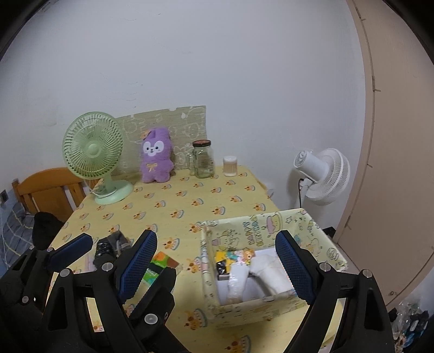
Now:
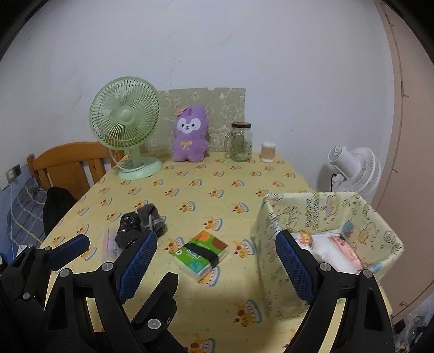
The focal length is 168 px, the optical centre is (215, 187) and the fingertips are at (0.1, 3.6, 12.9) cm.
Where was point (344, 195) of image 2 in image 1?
[287, 213]
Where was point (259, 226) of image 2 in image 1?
[201, 248]
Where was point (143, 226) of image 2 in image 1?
[114, 249]
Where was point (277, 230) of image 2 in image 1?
[205, 255]
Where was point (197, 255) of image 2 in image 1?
[154, 273]
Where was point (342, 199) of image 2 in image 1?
[285, 217]
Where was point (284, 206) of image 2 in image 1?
[221, 230]
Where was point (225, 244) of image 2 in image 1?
[177, 263]
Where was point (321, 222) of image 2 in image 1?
[265, 239]
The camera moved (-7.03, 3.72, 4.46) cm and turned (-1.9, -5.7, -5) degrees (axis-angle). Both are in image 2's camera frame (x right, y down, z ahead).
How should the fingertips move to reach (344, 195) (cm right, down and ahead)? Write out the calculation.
Same point in image 1: (287, 213)
Lens distortion: too large to triangulate
Estimated depth ≈ 22.8 cm
Right of the camera ≈ 22.4 cm
Down from the camera ≈ 1.5 cm
From the fingertips = (right, down, depth) - fingertips = (22.4, 1.5, 22.8) - (0.1, 3.6, 12.9) = (22.3, -2.1, 9.9) cm
Would closing now pinch that exact spot? no
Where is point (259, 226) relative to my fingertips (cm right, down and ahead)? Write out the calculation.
Same point in image 1: (201, 248)
Lens distortion: too large to triangulate
Estimated depth ≈ 23.4 cm
Right of the camera ≈ 6.4 cm
Down from the camera ≈ 5.8 cm
From the fingertips = (right, down, depth) - fingertips = (6.4, 5.8, 23.4) - (0.1, 3.6, 12.9) = (6.3, 2.2, 10.5) cm
Would closing now pinch that exact spot? no
